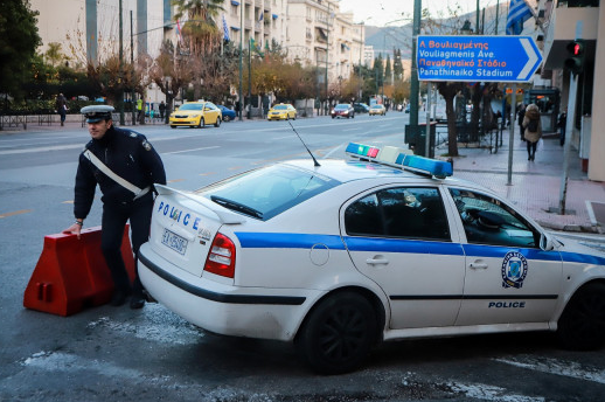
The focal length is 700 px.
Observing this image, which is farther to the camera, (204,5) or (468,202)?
(204,5)

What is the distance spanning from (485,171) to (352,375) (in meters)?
16.1

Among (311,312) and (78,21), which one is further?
(78,21)

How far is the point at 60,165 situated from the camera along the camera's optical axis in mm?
17948

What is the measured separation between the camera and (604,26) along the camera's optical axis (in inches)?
726

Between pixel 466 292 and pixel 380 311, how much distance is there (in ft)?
2.35

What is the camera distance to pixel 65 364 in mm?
4863

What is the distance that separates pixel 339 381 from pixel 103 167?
8.87ft

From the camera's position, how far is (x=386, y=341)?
16.9ft

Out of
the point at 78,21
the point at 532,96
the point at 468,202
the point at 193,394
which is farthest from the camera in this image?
the point at 78,21

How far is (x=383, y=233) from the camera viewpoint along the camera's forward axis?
490cm

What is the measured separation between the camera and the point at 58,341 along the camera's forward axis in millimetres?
5308

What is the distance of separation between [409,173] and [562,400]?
191 centimetres

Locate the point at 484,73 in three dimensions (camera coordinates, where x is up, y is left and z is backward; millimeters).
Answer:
(2814, -3997, -15425)

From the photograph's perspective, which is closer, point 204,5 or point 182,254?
point 182,254

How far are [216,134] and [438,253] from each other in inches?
1147

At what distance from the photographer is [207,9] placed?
6707 cm

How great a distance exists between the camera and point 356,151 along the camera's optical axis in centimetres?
616

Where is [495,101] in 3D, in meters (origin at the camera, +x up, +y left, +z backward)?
(9.67, -18.73, -67.91)

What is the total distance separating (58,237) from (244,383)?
2290 mm

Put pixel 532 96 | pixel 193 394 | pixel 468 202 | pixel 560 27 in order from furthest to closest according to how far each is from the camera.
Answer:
pixel 532 96
pixel 560 27
pixel 468 202
pixel 193 394

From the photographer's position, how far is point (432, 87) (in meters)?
28.7

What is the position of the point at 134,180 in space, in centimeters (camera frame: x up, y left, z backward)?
(17, 143, -599)
